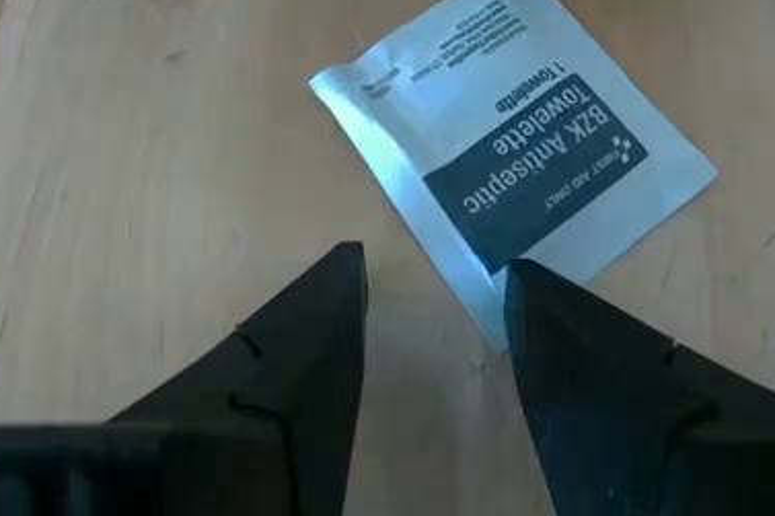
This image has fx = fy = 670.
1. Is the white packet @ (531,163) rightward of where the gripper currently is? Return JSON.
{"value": true}
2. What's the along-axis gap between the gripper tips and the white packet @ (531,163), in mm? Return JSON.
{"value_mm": 14}
